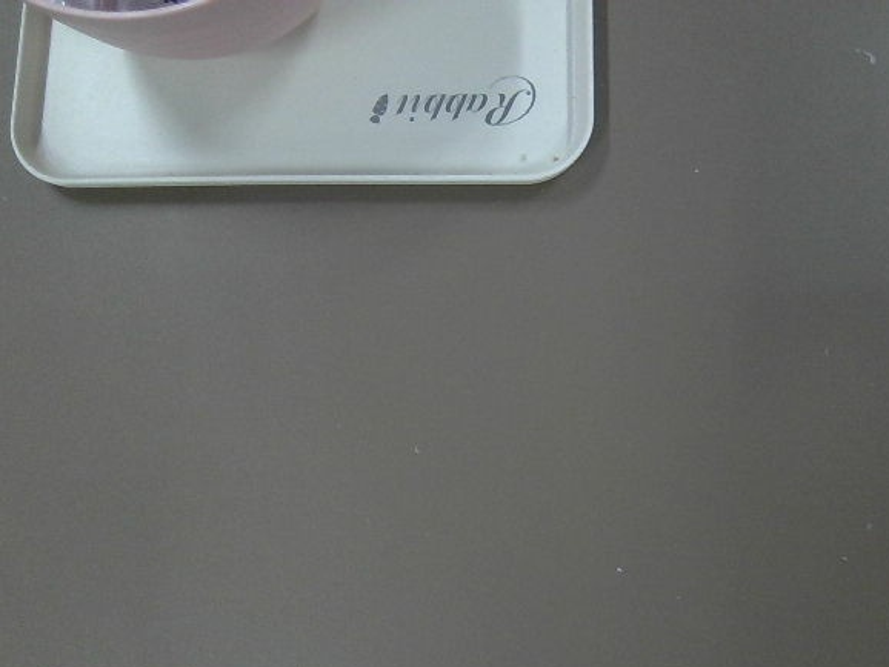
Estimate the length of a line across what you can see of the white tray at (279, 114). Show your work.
Real span ≈ 31.2 cm
Edge pixels: (14, 94), (592, 90)
Apparent span = sqrt((592 - 14)^2 + (94 - 90)^2) = 578 px
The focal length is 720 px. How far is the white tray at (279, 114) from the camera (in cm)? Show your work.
Distance = focal length * real span / apparent span = 720 * 31.2 / 578 = 38.9 cm
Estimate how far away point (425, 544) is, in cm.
35.5
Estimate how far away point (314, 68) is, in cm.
38.5
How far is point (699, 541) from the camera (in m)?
0.35
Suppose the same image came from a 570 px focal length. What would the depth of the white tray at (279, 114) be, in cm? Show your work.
Distance = focal length * real span / apparent span = 570 * 31.2 / 578 = 30.8 cm
